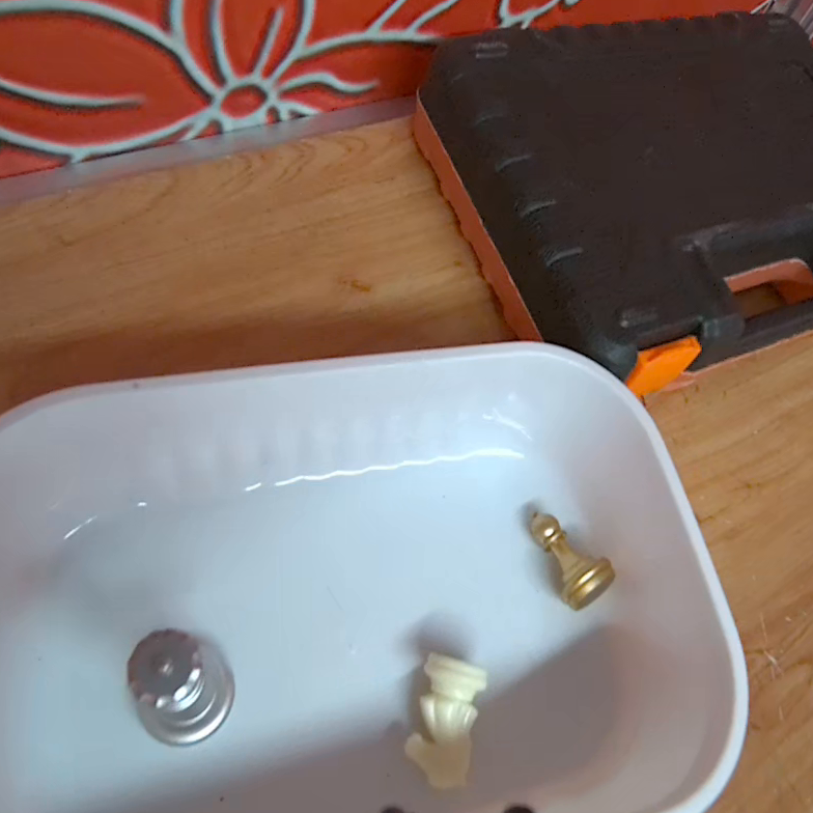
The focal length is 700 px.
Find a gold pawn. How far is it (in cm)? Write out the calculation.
Location: (571, 560)
Endpoints: (528, 534), (601, 593)
Apparent span = sqrt((601 - 528)^2 + (593 - 534)^2) = 94 px
Physical span: about 3.8 cm
Distance from the camera = focal length * physical span / apparent span = 700 * 3.8 / 94 = 28.3 cm
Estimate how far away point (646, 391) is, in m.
0.331
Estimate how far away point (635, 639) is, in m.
0.282
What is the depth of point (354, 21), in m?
0.368
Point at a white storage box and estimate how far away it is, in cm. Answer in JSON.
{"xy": [312, 513], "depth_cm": 28.0}
